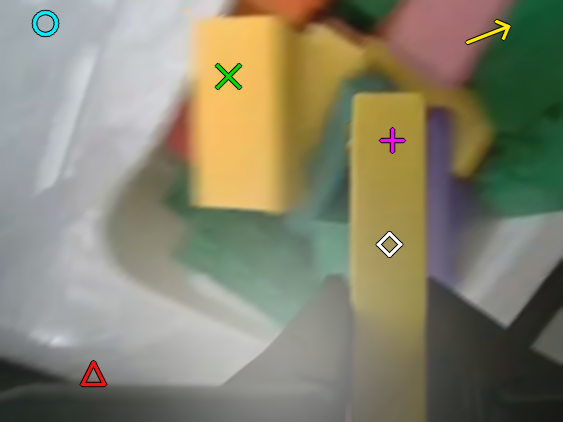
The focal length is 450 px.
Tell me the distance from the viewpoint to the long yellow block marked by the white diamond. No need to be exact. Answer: About 0.08 metres.
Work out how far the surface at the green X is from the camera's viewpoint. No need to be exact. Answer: About 0.15 metres.
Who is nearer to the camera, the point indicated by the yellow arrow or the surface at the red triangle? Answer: The point indicated by the yellow arrow.
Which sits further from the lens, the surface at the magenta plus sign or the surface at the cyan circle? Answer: The surface at the cyan circle.
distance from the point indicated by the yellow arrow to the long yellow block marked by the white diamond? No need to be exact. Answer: About 0.10 metres.
